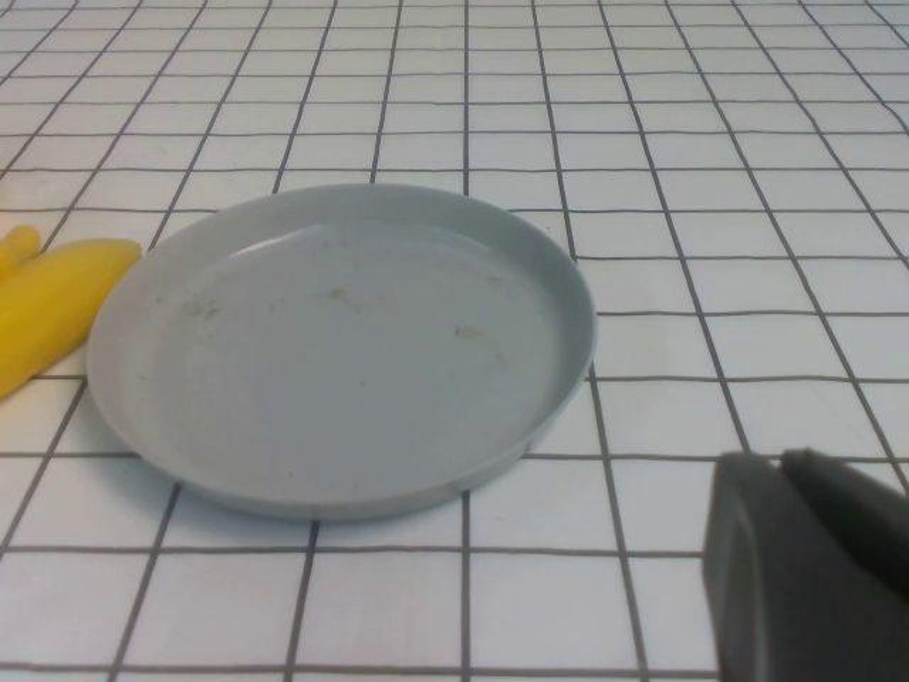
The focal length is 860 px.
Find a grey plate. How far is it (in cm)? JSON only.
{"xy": [343, 343], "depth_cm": 35.8}
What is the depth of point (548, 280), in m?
0.377
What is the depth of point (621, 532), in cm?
28.9
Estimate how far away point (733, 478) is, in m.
0.108
